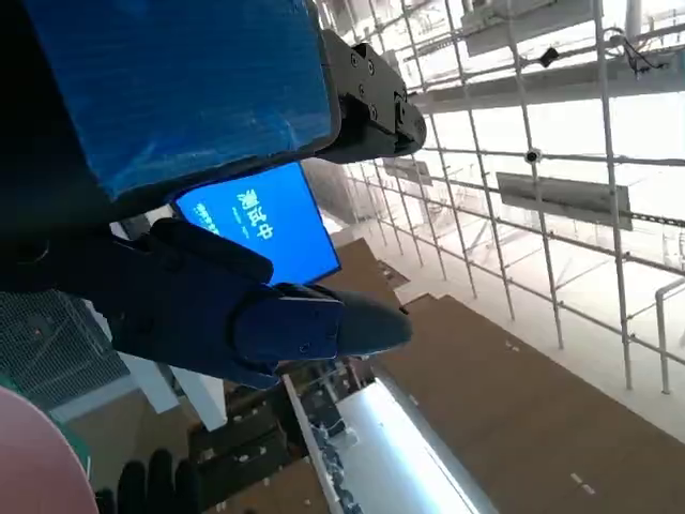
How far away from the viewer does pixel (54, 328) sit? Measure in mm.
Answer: 1193 millimetres
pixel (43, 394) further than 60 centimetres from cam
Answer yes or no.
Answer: yes
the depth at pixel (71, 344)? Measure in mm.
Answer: 1213 millimetres
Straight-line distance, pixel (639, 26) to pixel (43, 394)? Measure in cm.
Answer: 293.4 centimetres
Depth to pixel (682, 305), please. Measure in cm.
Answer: 263.2 centimetres
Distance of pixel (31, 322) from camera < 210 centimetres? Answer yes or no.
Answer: yes
